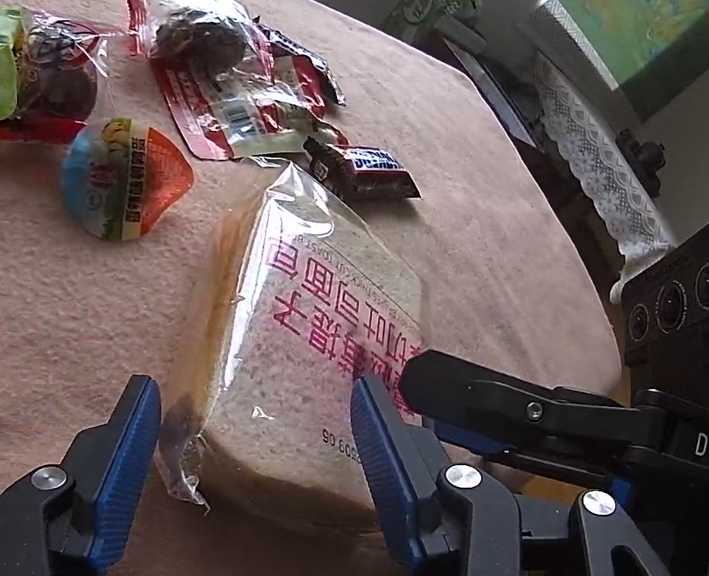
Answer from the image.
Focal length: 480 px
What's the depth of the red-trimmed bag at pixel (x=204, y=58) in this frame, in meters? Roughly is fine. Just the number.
0.21
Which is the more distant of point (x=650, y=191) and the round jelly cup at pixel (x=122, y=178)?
point (x=650, y=191)
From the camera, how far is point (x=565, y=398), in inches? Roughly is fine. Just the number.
5
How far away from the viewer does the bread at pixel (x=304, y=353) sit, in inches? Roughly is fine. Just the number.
5
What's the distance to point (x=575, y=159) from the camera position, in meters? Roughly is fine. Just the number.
1.22
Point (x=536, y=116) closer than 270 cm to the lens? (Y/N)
Y.
